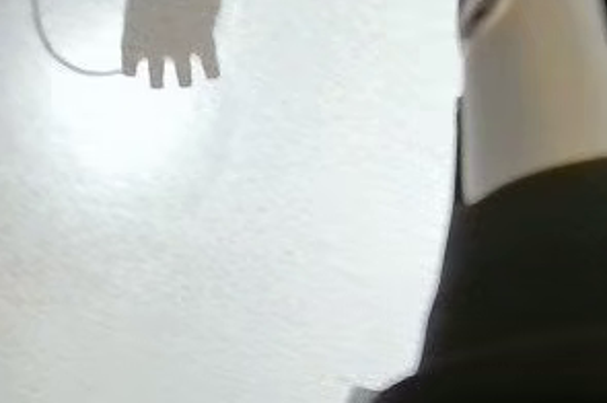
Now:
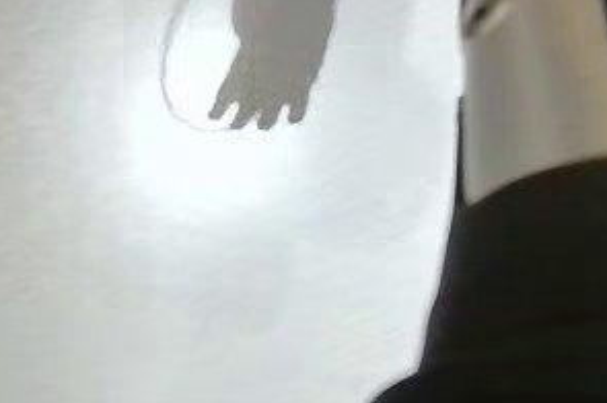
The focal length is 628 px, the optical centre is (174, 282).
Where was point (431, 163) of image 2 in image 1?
[382, 200]
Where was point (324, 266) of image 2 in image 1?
[283, 292]
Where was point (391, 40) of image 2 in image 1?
[352, 89]
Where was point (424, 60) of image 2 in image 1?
[381, 109]
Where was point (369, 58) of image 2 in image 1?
[331, 105]
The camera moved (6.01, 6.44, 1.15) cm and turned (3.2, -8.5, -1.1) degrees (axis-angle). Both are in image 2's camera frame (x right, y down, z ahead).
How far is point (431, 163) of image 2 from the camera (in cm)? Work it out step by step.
In image 1: (382, 200)
Lens distortion: small
With the camera's turn undone = (382, 200) rotated by (-3.2, 8.5, 1.1) degrees = (491, 237)
Disparity in y = 237 - 163 = 74 px
Pixels from centre = 237 - 282 = -45 px
Depth = (focal length * move down - pixels from centre * move ahead) / disparity = (628 * 6.44 - (-45) * 1.15) / 74 = (4044.32 - (-51.75)) / 74 = 4096.07 / 74 = 55.4 cm
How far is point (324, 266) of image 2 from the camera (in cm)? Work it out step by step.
In image 1: (283, 292)
Lens distortion: small
With the camera's turn undone = (283, 292) rotated by (-3.2, 8.5, 1.1) degrees = (382, 331)
Disparity in y = 331 - 266 = 65 px
Pixels from centre = 331 - 282 = 49 px
Depth = (focal length * move down - pixels from centre * move ahead) / disparity = (628 * 6.44 - 49 * 1.15) / 65 = (4044.32 - 56.35) / 65 = 3987.97 / 65 = 61.4 cm
